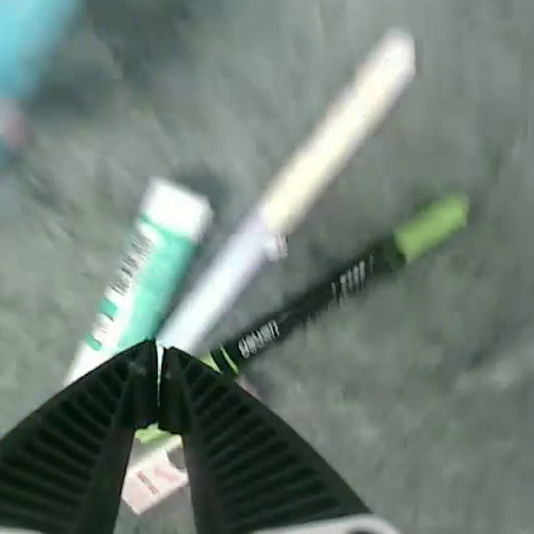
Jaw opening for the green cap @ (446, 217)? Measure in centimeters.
Around 1.2 centimeters.
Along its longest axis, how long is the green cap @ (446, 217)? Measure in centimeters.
Around 2.9 centimeters.
